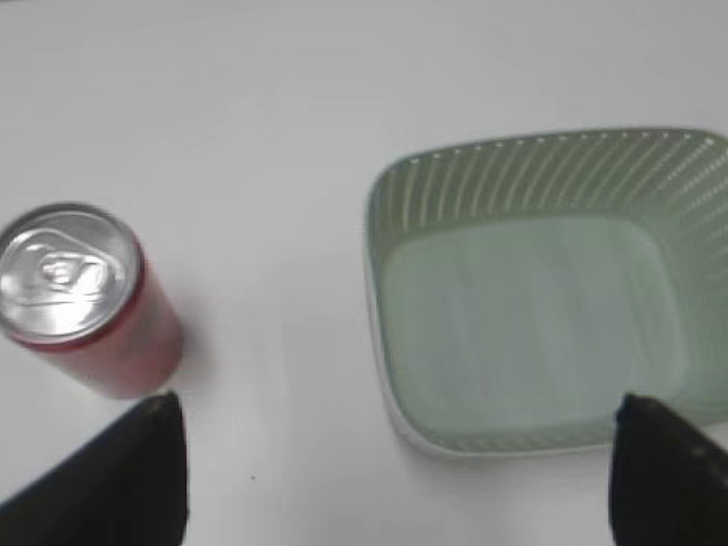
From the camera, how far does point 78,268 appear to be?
277mm

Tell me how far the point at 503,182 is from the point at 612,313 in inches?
3.77

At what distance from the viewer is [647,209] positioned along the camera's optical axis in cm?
43.6

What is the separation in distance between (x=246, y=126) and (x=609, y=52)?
232 mm

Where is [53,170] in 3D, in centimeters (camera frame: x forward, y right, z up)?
(43.6, -17.5, 5.8)

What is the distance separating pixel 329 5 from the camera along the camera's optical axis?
475 millimetres

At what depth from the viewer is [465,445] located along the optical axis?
0.39 meters

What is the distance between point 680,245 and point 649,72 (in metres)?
0.12

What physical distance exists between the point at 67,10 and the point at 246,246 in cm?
18.9

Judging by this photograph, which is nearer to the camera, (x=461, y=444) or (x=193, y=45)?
(x=461, y=444)

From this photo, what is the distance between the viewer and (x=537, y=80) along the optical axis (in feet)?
1.53

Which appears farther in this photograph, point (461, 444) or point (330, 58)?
point (330, 58)

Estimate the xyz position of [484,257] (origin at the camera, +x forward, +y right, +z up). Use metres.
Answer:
(0.432, 0.069, 0.009)

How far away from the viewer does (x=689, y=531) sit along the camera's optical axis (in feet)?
0.30

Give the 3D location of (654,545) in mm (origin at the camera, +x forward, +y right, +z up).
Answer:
(103, 39, -36)

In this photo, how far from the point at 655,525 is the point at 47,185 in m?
0.40

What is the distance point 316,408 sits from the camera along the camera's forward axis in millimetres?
405

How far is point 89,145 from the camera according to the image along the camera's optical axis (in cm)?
44.2

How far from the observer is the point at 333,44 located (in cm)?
46.7

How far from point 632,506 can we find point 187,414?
322mm
